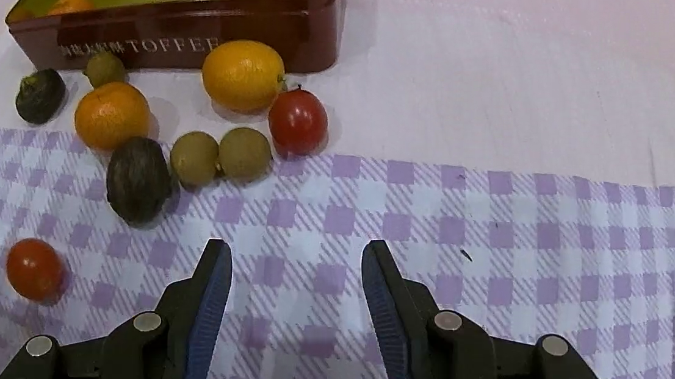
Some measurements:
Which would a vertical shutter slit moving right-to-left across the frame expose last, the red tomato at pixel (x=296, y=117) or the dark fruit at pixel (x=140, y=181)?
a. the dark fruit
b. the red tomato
a. the dark fruit
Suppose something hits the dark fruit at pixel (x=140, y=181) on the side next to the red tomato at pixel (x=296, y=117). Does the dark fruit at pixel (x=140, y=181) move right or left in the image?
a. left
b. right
a. left
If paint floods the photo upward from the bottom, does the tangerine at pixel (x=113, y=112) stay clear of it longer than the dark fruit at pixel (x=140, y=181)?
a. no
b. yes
b. yes
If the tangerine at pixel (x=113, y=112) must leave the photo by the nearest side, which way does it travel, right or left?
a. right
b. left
b. left
